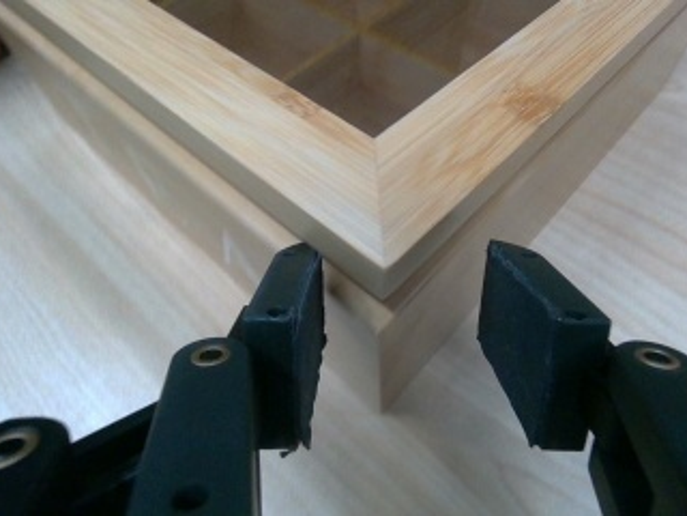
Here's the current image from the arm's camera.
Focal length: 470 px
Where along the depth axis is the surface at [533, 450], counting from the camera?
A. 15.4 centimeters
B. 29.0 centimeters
A.

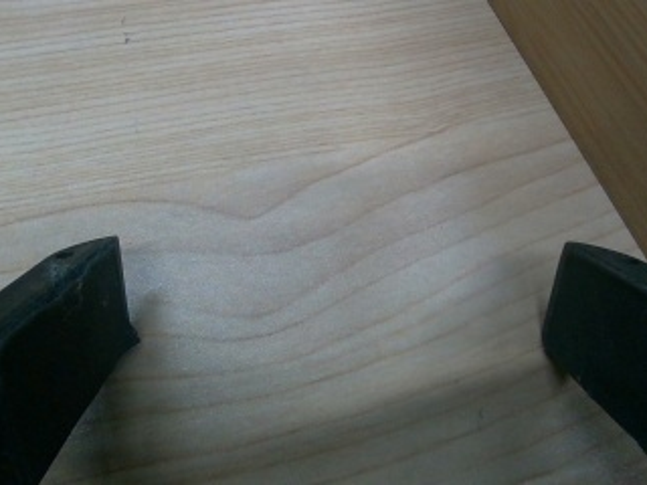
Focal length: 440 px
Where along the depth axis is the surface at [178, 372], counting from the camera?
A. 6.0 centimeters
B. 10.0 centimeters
B.

